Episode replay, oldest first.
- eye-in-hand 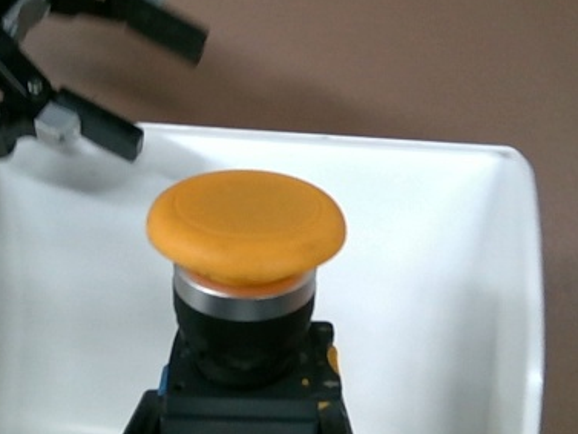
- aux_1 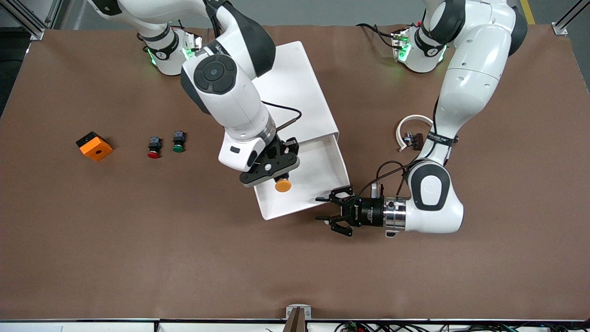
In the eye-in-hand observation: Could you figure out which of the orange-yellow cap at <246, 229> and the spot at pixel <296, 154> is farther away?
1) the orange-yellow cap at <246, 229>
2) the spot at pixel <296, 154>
2)

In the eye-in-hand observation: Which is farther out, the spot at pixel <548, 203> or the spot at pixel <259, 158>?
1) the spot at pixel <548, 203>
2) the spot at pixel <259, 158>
1)

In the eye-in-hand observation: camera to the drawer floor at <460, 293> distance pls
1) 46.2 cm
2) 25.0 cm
2)

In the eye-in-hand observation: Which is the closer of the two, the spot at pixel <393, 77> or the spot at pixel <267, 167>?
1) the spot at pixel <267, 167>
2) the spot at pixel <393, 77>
1)

